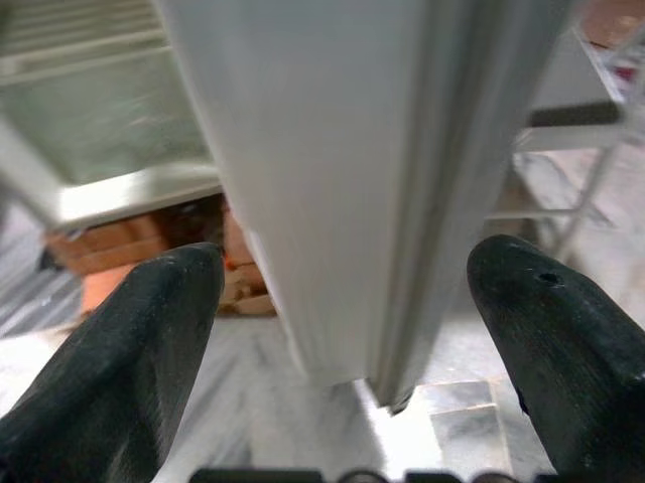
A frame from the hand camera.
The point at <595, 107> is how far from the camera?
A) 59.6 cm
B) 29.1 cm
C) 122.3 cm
A
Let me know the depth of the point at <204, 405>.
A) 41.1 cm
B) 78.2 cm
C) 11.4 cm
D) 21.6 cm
B
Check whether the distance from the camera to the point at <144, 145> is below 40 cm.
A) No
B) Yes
A
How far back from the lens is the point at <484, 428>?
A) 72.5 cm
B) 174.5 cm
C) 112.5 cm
A
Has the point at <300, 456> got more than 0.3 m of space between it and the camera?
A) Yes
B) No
A
